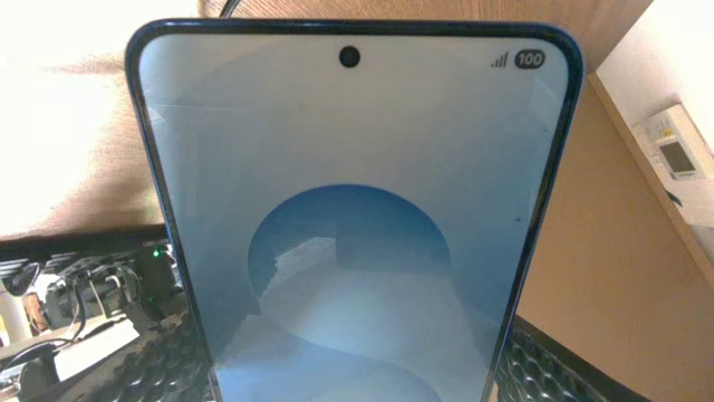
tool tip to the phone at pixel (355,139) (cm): 5
